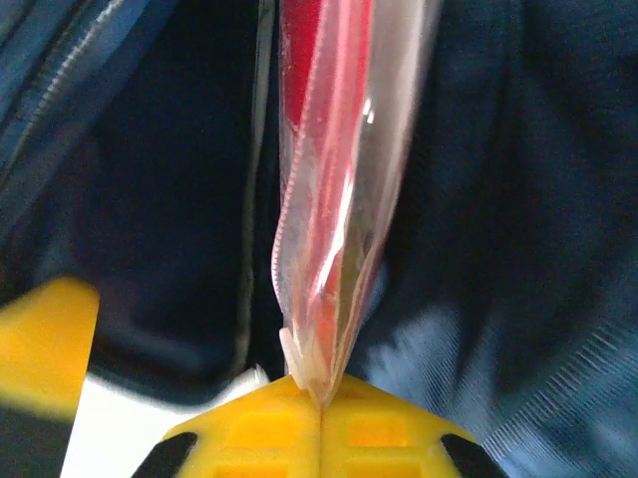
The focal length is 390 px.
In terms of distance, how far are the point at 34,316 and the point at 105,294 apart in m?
0.03

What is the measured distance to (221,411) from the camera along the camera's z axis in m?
0.07

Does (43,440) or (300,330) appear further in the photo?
(43,440)

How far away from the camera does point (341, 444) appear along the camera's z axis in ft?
0.20

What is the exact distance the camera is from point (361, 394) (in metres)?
0.08

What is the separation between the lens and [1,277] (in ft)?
0.38

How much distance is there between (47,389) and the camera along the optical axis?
0.367 feet

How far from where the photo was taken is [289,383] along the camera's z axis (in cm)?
8.1

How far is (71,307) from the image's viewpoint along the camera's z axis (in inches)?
4.89

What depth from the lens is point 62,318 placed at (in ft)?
0.40

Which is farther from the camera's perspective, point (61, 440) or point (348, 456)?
point (61, 440)

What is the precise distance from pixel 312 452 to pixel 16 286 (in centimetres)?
11.4

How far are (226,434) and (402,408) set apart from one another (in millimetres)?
31

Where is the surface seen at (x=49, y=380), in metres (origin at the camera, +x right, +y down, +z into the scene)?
(-0.078, 0.040, 0.113)

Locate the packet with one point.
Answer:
(334, 190)

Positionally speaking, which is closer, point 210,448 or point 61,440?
point 210,448

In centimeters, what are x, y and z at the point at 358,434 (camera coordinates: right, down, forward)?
(0.7, 3.4, 6.9)
